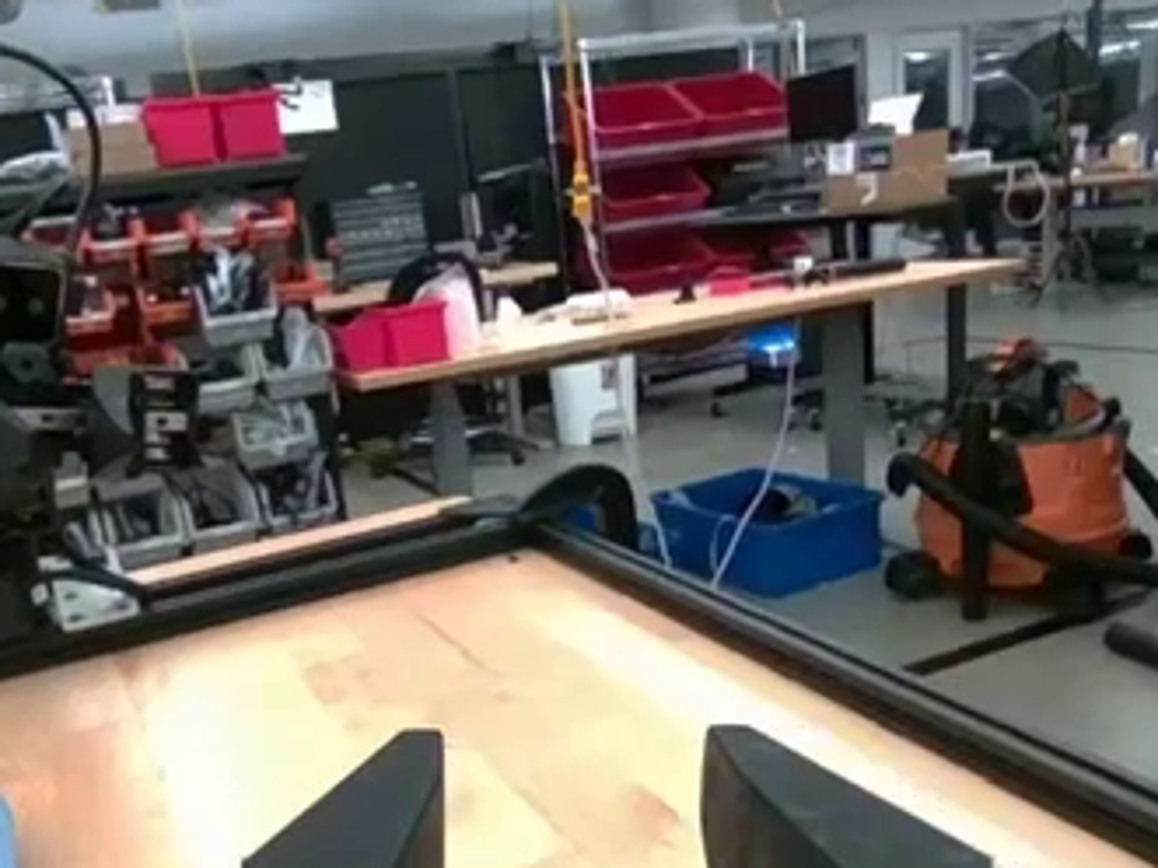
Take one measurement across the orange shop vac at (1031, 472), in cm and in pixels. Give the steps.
True size: about 56.4 cm
Edge pixels: (1014, 341), (1047, 594)
Apparent size = sqrt((1047 - 1014)^2 + (594 - 341)^2) = 255 px
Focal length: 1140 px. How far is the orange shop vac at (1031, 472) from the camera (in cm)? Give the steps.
Distance = focal length * true size / apparent size = 1140 * 56.4 / 255 = 252.1 cm
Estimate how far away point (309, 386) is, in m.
2.294
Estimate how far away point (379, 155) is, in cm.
422.0
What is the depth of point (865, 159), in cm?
347.5
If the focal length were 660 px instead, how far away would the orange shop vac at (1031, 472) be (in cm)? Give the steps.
Distance = focal length * true size / apparent size = 660 * 56.4 / 255 = 146.0 cm
